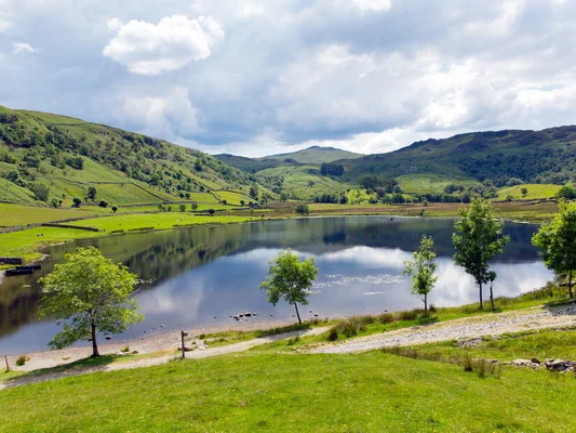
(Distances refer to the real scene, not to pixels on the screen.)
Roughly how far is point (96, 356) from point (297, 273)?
90.3 ft

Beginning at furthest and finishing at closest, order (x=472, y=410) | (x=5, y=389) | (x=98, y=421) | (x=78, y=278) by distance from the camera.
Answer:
(x=78, y=278)
(x=5, y=389)
(x=98, y=421)
(x=472, y=410)

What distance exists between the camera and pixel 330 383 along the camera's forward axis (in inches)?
795

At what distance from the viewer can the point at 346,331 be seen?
4061cm

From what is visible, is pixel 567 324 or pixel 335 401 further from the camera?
pixel 567 324

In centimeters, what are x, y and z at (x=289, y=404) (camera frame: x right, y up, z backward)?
(7, -931, -1761)

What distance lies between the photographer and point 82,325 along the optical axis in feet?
129

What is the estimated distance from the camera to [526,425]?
1337 centimetres

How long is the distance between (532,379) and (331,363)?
477 inches

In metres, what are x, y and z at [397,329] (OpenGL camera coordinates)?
(12.30, -12.73, -39.61)

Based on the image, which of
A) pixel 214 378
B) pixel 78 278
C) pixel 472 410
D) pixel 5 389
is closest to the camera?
pixel 472 410

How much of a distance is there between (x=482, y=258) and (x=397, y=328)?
52.7 feet

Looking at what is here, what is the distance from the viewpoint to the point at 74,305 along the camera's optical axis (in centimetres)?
3849

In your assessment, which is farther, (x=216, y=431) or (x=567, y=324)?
(x=567, y=324)

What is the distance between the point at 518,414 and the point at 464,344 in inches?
551

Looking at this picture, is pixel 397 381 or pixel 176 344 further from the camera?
pixel 176 344

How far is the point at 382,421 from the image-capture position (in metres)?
14.7

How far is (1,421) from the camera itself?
64.2 feet

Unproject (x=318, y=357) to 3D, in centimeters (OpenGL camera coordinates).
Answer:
(238, -1102, -2764)

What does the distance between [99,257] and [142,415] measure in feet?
95.1

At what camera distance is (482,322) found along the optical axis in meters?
35.1

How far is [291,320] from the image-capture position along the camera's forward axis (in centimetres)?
6124

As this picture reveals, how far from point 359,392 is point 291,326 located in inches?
1275
